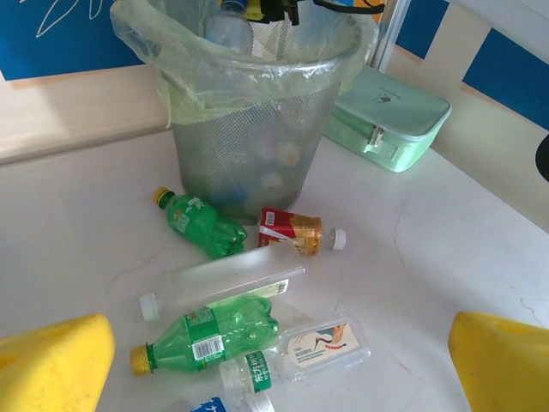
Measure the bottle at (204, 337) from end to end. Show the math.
Physical size ≈ 15.4 cm
Edge pixels: (131, 364), (270, 314)
Size in the image = √((270 - 131)² + (364 - 314)²) = 148 px
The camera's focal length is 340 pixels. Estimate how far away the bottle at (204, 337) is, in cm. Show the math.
Depth = focal length × physical size / size in the image = 340 × 15.4 / 148 = 35.4 cm
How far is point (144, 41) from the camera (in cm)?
36.0
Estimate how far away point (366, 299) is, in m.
0.475
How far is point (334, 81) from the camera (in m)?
0.403
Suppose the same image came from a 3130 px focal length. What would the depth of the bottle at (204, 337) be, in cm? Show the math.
Depth = focal length × physical size / size in the image = 3130 × 15.4 / 148 = 325.7 cm
